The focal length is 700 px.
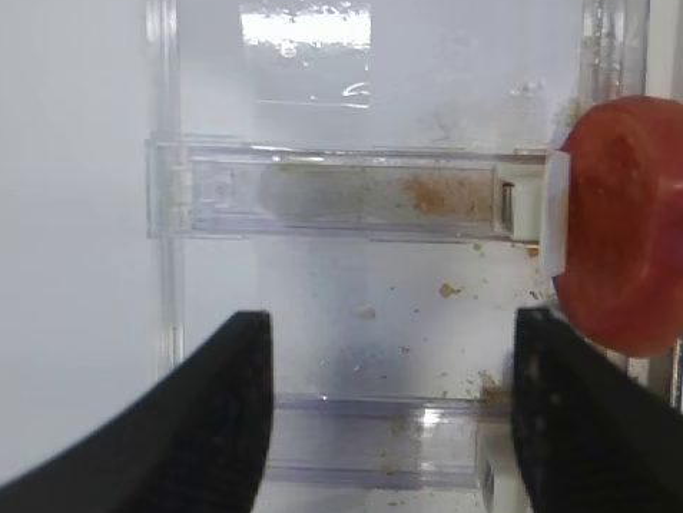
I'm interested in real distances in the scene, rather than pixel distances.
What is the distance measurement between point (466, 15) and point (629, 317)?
0.127m

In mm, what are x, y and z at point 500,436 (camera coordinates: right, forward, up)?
(63, 281, -71)

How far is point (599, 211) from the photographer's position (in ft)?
0.692

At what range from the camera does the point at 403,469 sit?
29.6 cm

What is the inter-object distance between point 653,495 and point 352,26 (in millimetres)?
227

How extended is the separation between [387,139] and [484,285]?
0.229ft

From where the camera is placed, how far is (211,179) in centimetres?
28.0

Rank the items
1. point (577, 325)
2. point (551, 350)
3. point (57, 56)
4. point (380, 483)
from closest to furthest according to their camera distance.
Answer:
1. point (551, 350)
2. point (577, 325)
3. point (57, 56)
4. point (380, 483)

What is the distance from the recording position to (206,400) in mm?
89

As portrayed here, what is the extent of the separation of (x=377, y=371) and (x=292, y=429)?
0.139 ft

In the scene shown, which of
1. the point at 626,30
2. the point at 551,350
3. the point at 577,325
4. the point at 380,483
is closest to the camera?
the point at 551,350

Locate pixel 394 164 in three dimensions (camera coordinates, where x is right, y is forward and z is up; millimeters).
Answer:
(21, 271, 36)

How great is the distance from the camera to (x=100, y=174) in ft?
0.933

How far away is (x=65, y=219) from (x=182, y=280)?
0.052 m

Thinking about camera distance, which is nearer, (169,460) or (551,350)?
(169,460)

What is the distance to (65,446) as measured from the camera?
309mm

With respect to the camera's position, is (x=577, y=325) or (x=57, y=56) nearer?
(x=577, y=325)

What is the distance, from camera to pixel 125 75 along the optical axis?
275 mm

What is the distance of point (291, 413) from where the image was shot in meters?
0.296

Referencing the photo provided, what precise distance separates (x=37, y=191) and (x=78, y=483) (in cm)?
24.1

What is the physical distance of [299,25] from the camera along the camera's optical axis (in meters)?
0.265

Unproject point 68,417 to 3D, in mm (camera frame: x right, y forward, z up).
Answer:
(-112, 306, -66)

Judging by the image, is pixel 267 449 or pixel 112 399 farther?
pixel 112 399
